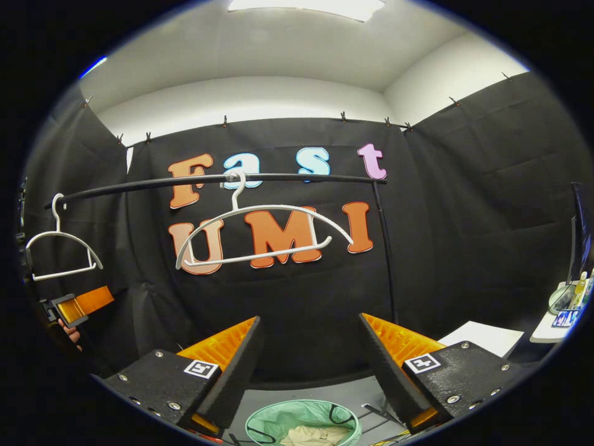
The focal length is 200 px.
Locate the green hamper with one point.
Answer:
(273, 418)

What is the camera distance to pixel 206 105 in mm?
1575

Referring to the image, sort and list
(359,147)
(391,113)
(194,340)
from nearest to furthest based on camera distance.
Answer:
(194,340) → (359,147) → (391,113)

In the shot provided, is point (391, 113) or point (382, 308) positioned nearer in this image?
point (382, 308)

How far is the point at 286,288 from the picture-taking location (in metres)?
0.993

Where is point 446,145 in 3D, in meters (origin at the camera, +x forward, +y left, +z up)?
(1.056, -1.111, 0.671)

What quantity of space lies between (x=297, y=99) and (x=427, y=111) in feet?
5.020

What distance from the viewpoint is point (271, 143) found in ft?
3.700

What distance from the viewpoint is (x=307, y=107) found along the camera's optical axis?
72.36 inches

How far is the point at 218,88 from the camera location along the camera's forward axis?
163.2cm

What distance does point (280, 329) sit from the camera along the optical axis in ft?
3.098

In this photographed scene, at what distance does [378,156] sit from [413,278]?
3.221 ft

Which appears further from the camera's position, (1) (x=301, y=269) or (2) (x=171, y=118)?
(2) (x=171, y=118)

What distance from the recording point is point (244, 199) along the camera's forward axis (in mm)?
1044

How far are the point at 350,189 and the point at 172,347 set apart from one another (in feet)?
5.055

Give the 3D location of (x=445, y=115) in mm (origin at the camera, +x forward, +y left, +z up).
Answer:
(983, -1149, 975)

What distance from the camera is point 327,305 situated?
39.29 inches

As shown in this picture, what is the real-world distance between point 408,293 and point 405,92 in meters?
2.672
